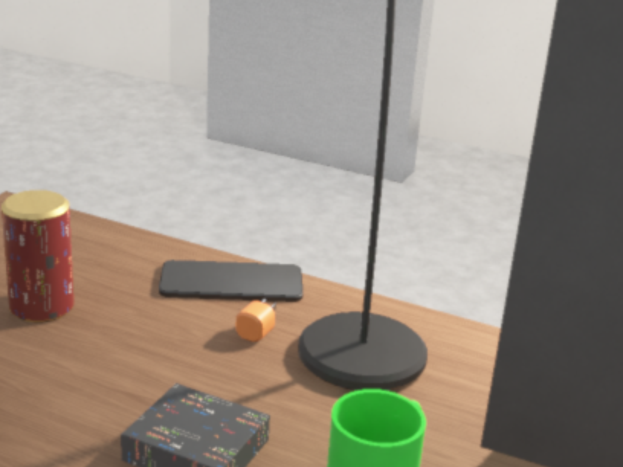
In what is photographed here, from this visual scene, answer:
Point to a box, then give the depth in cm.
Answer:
[196,438], 82.9 cm

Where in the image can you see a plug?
[255, 321]

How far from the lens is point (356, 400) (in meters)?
0.77

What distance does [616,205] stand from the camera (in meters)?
0.57

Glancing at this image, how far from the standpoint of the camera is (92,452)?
0.85 meters

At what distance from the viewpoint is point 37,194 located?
39.90 inches

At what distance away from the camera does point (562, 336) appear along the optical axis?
2.008 feet

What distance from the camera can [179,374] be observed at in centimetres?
96.0

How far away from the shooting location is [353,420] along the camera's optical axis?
2.548 ft

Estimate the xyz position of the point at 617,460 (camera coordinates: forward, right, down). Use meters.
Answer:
(0.630, 0.187, 0.139)

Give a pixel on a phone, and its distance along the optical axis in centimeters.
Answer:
(231,281), 111.3 centimeters

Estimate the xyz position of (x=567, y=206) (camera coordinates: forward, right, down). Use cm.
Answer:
(58.0, 14.4, -1.5)

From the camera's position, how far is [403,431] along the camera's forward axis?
774 mm
